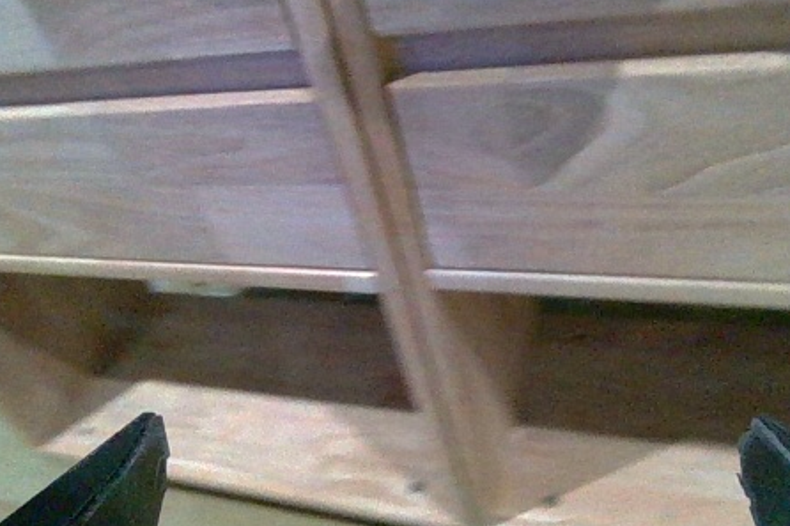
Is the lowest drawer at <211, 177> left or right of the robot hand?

left

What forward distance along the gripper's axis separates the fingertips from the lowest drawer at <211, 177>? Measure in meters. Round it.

0.34

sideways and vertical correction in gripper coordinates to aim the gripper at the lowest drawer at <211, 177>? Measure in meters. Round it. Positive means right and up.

(-0.12, -0.09)

